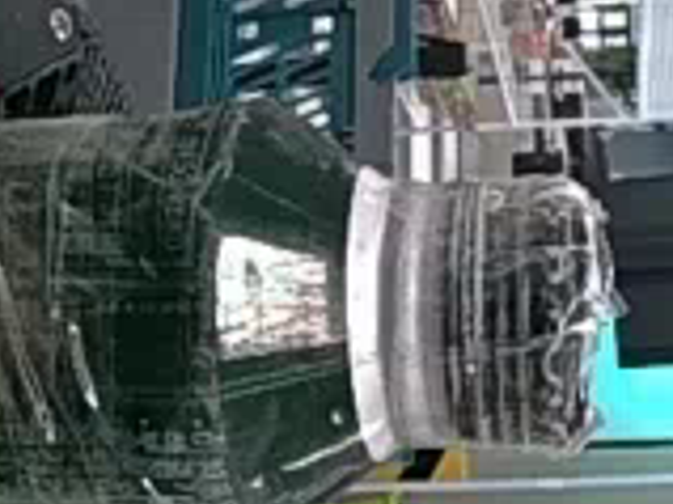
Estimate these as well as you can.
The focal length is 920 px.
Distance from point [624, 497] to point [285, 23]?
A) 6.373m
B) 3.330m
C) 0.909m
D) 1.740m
D

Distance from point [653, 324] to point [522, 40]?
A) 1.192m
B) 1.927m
A

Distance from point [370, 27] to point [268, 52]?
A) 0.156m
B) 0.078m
B

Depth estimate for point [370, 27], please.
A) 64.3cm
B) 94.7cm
A

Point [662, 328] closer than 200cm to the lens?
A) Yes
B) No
A

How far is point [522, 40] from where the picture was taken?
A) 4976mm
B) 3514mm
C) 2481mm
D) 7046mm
C

